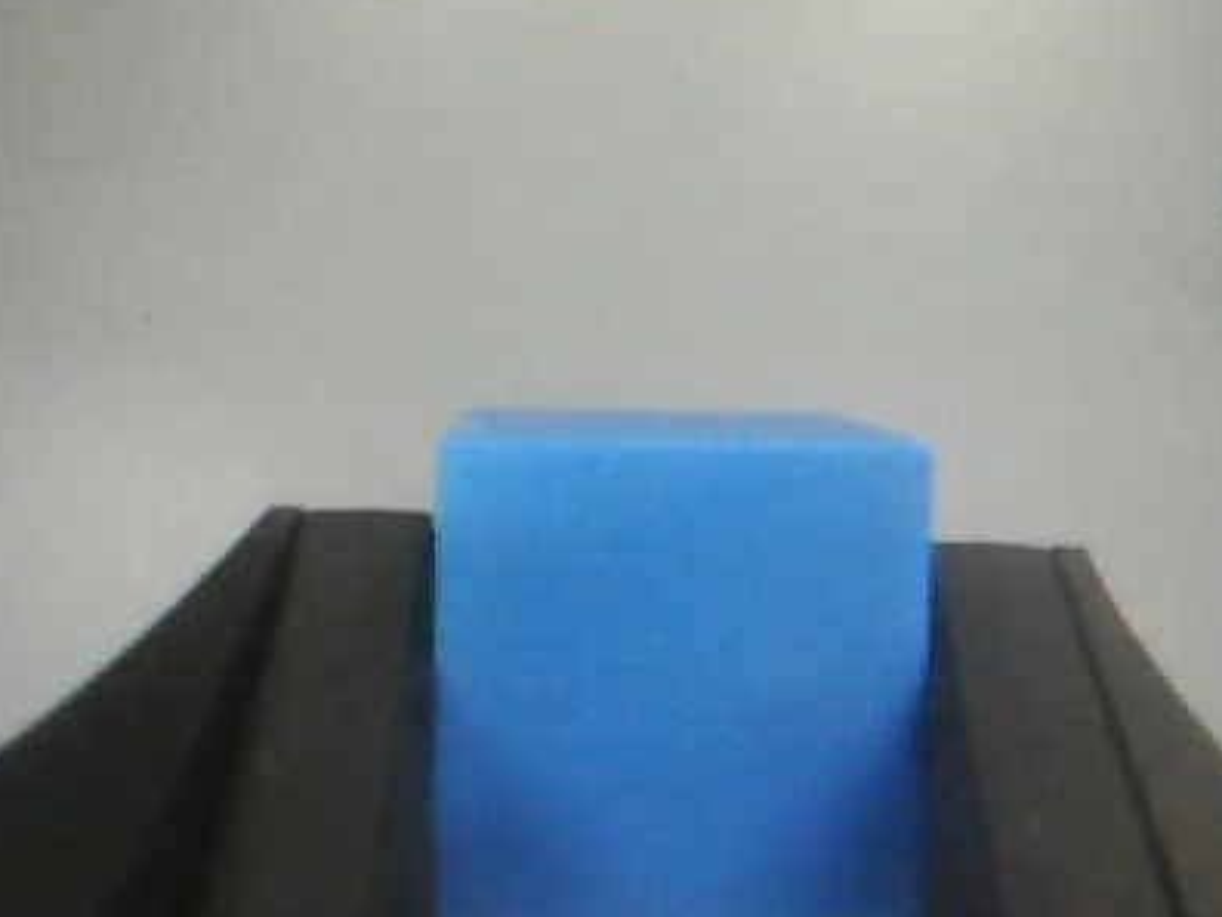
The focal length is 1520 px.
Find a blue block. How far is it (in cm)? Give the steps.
Position in the image: (686, 597)
Opposite edges: (439, 673), (923, 680)
Apparent span = sqrt((923 - 439)^2 + (680 - 673)^2) = 484 px
Real span: about 3.9 cm
Depth = focal length * real span / apparent span = 1520 * 3.9 / 484 = 12.2 cm
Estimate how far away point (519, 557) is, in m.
0.118
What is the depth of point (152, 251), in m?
1.337
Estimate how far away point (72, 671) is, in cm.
109.3
